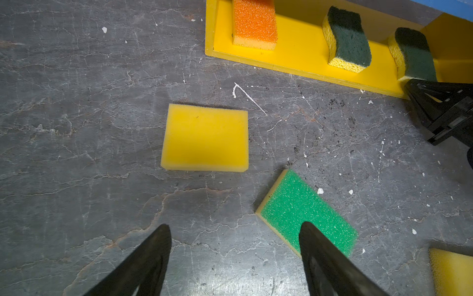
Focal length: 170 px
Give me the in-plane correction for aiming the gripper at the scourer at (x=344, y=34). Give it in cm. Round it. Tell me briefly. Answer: Move 19 centimeters to the right and 11 centimeters up.
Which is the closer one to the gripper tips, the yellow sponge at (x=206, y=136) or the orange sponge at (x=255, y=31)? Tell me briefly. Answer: The answer is the yellow sponge.
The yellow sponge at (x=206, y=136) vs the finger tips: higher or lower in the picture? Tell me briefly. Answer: The yellow sponge at (x=206, y=136) is higher in the picture.
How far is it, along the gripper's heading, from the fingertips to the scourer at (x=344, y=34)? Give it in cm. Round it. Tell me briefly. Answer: That'd be 27 centimeters.
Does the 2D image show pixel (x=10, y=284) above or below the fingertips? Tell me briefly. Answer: In the 2D image, pixel (x=10, y=284) is below the fingertips.
